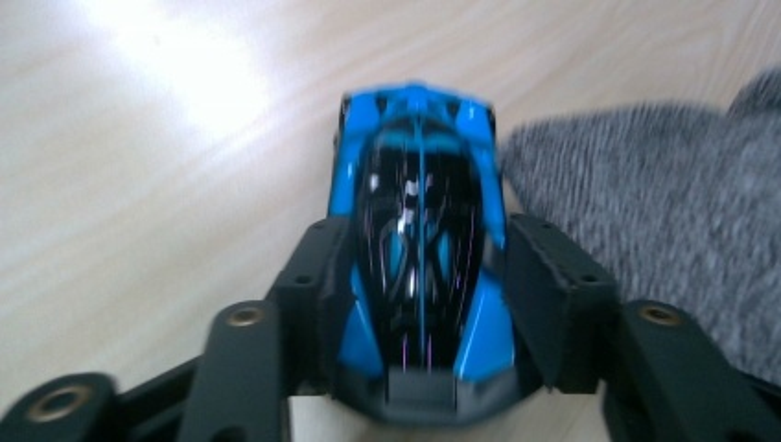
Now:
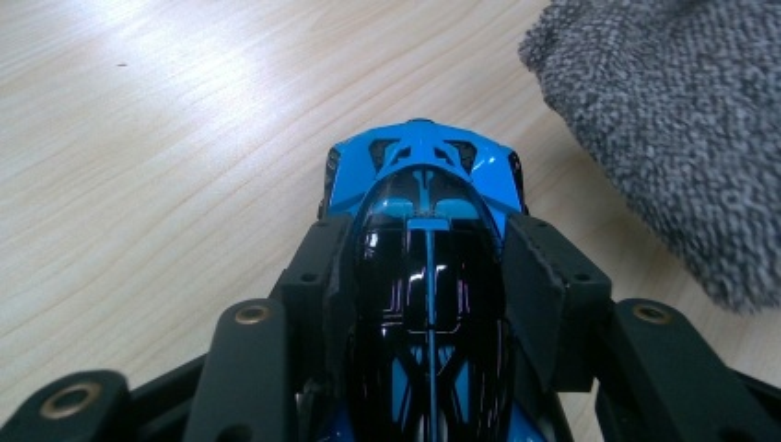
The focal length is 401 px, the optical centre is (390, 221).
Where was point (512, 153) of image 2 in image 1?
[489, 107]
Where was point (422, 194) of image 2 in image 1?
[416, 132]
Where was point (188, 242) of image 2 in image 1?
[218, 174]
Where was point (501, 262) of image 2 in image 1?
[479, 182]
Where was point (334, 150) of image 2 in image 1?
[344, 102]
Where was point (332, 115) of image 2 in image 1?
[339, 86]
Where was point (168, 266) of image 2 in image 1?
[201, 191]
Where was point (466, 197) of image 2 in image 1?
[451, 136]
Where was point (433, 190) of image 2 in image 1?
[425, 130]
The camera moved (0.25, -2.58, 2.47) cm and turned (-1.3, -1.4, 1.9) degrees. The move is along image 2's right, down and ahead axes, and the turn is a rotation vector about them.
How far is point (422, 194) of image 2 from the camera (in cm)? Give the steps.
Same point in image 1: (416, 132)
Lens distortion: small
With the camera's turn undone = (416, 132) rotated by (1.3, 1.4, -1.9) degrees = (423, 121)
Parallax in y = 121 - 194 = -73 px
Pixels from centre = 121 - 221 = -100 px
Depth = (focal length · move down - pixels from centre · move ahead) / parallax = (401 · (-2.58) - (-100) · 2.47) / (-73) = (-1034.58 - (-247)) / (-73) = -787.58 / (-73) = 10.8 cm
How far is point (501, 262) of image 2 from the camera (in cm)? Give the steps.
Same point in image 1: (479, 182)
Lens distortion: small
With the camera's turn undone = (479, 182) rotated by (1.3, 1.4, -1.9) degrees = (488, 169)
Parallax in y = 169 - 262 = -93 px
Pixels from centre = 169 - 221 = -52 px
Depth = (focal length · move down - pixels from centre · move ahead) / parallax = (401 · (-2.58) - (-52) · 2.47) / (-93) = (-1034.58 - (-128.44)) / (-93) = -906.14 / (-93) = 9.7 cm
